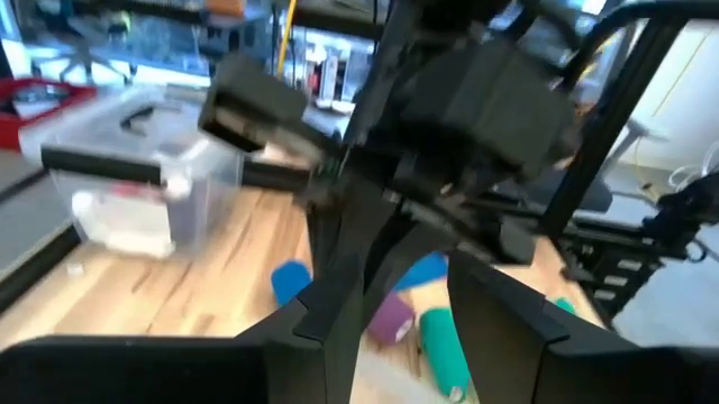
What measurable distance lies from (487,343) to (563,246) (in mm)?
722

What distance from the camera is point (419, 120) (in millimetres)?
143

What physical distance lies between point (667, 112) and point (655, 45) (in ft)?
9.796

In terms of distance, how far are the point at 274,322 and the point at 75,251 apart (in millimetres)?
533

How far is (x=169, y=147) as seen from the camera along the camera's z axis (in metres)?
0.418

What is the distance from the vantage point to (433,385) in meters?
0.396

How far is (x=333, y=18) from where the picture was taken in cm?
92.4

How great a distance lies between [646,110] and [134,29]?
14.355ft

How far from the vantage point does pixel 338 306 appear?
0.069 metres

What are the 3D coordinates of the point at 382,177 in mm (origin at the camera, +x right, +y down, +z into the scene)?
(9, -13, 168)

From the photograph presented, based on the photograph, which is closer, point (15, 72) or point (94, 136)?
point (94, 136)

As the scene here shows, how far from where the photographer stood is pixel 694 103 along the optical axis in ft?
8.805

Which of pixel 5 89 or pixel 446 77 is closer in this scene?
pixel 446 77

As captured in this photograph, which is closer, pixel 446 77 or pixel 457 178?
pixel 446 77

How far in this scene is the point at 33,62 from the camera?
10.084 feet

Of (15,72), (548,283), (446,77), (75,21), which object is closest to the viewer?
(446,77)

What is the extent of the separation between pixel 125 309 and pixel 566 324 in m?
0.469

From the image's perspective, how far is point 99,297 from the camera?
41.3cm

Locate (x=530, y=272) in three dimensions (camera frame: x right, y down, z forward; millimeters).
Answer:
(282, 111, 608)

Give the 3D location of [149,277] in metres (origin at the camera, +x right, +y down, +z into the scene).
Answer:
(-0.267, 0.090, 0.451)

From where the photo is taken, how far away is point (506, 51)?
126mm

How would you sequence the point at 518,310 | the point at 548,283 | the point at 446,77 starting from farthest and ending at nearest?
the point at 548,283 → the point at 446,77 → the point at 518,310

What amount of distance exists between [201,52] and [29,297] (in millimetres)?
3239
